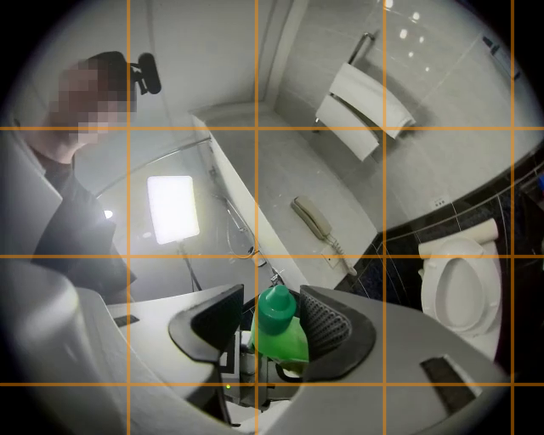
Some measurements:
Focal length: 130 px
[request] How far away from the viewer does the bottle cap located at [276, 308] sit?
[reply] ~8.1 cm
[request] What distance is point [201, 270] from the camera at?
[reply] ~89.2 cm
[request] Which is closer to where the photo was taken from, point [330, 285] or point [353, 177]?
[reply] point [330, 285]
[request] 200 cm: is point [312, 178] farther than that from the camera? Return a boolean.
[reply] false
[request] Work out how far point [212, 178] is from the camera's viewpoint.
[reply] ~112.7 cm
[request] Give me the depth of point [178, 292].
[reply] ~86.1 cm
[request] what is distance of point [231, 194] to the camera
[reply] ~91.4 cm
